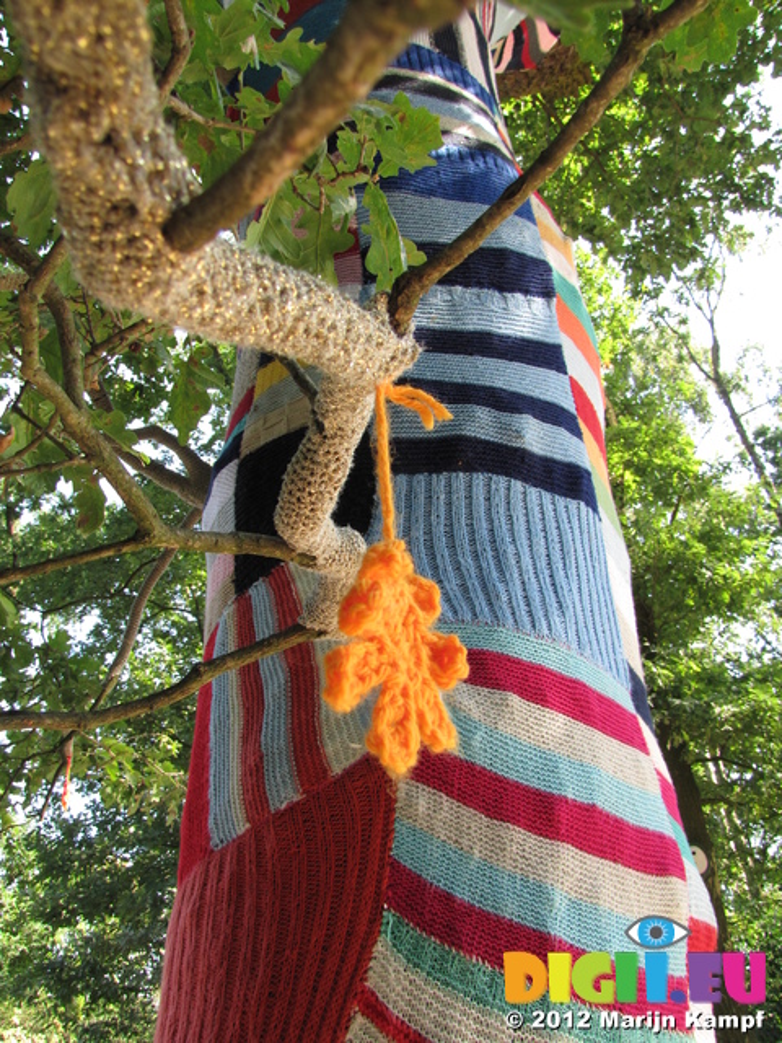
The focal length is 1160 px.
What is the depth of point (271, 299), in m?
0.63
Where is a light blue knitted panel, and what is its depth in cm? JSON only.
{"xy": [512, 550], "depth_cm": 105.9}
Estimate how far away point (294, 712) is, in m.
1.02
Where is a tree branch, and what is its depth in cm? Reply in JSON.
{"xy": [79, 419], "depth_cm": 77.9}
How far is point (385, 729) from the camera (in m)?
0.73
